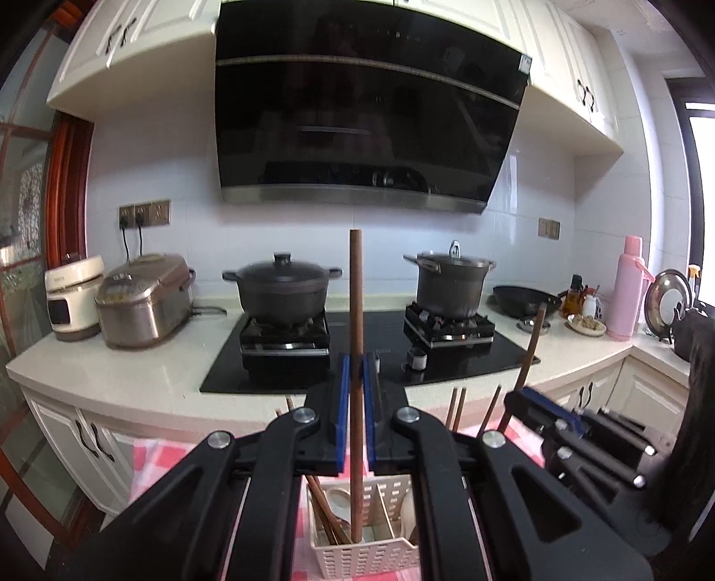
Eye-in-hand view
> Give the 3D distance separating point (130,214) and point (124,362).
24 in
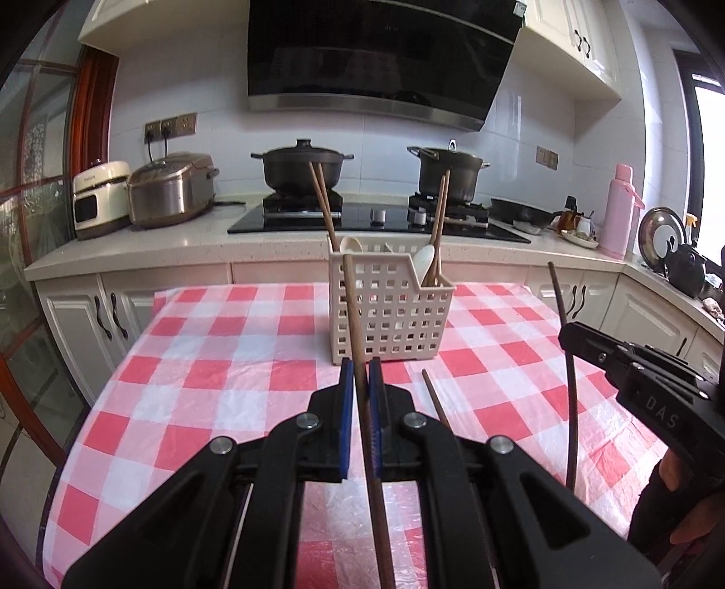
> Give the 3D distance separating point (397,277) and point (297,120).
36 in
